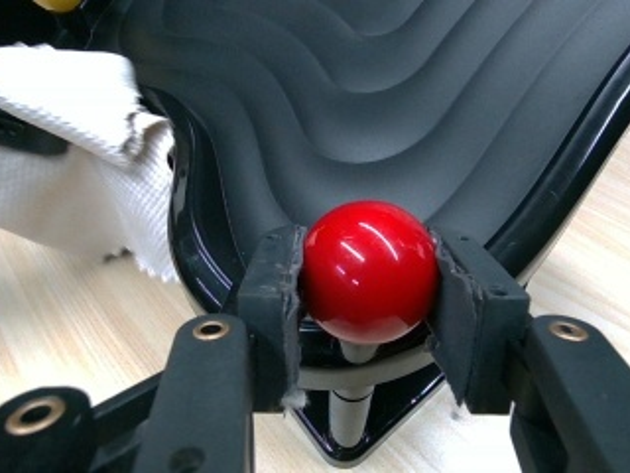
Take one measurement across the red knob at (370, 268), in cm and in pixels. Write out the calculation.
Real size ≈ 3.1 cm
Endpoints: (370, 202), (370, 343)
Size in pixels = 343 − 202 = 141 px
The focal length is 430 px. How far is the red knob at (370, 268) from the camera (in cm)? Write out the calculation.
Depth = focal length × real size ÷ size in pixels = 430 × 3.1 ÷ 141 = 9.5 cm
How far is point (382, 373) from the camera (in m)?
0.11
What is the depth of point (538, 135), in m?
0.13
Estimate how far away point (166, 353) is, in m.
0.23
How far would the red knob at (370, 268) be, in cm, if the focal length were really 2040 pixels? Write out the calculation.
Depth = focal length × real size ÷ size in pixels = 2040 × 3.1 ÷ 141 = 44.9 cm
